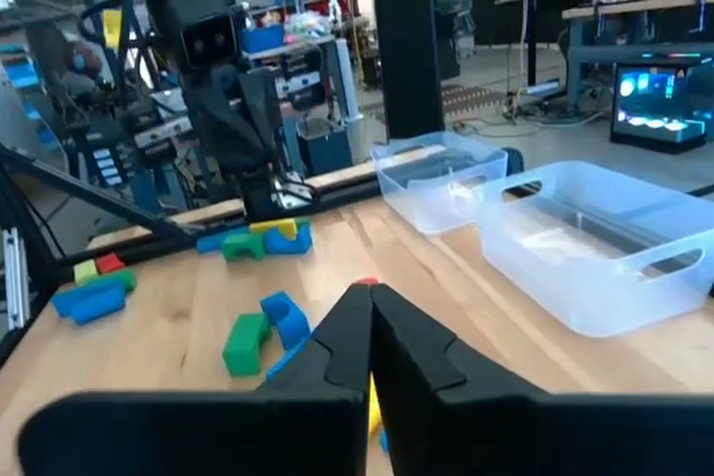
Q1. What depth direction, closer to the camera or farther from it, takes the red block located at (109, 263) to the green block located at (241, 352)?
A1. closer

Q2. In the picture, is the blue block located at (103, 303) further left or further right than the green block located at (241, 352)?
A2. left

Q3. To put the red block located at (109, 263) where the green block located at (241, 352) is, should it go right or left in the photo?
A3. right

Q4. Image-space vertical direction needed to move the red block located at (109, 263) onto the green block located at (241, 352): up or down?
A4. down

